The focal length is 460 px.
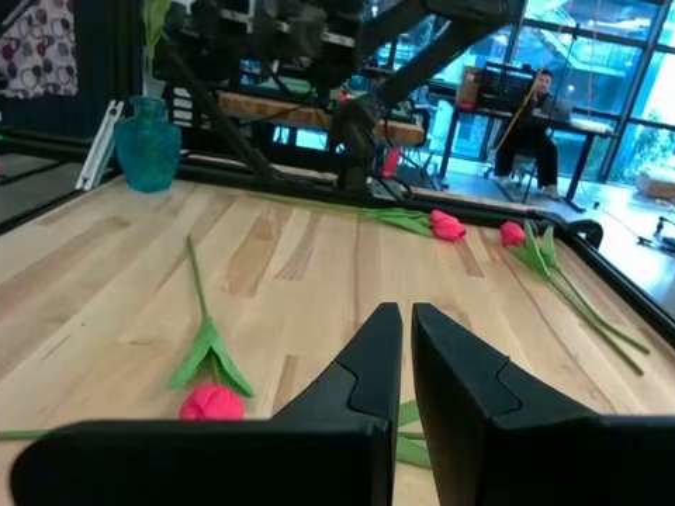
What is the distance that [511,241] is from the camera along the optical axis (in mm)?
670

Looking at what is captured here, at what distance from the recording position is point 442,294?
19.88 inches

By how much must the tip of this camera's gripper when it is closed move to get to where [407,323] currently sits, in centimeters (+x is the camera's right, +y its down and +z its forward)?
(4.8, 4.9, 32.3)

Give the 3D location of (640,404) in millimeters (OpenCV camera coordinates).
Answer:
(255, 127, 365)

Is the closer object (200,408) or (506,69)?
(200,408)

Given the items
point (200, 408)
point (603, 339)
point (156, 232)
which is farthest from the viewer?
point (156, 232)

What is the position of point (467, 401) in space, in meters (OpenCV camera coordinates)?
(0.019, 0.022, 0.066)

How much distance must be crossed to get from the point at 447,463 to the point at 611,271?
24.96 inches

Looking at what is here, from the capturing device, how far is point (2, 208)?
56.8 centimetres

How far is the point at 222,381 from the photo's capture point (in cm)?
33.9

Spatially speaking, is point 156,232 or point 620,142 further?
point 620,142

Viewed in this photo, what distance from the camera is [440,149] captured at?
12.021 ft

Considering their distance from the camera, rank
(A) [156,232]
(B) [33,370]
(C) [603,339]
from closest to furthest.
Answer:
(B) [33,370]
(C) [603,339]
(A) [156,232]

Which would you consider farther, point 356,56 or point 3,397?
point 356,56

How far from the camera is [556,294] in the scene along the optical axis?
1.783ft

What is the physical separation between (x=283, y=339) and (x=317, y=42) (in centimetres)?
39.2

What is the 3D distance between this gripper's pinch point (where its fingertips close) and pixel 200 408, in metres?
0.22

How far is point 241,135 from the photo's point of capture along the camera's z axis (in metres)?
0.73

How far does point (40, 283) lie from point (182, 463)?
1.549 ft

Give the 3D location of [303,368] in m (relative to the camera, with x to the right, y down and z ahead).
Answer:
(-0.026, 0.091, 0.361)

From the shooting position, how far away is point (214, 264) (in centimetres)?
50.5

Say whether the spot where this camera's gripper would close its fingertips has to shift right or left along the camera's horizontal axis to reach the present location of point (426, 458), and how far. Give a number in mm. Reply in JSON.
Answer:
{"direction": "right", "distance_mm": 39}

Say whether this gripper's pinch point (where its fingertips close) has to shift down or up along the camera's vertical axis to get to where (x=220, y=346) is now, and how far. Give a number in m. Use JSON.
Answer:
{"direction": "down", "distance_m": 0.055}

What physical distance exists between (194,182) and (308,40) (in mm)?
310

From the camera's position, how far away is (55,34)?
0.91m

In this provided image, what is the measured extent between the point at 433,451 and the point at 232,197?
667 mm

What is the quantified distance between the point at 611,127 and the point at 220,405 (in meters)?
4.27
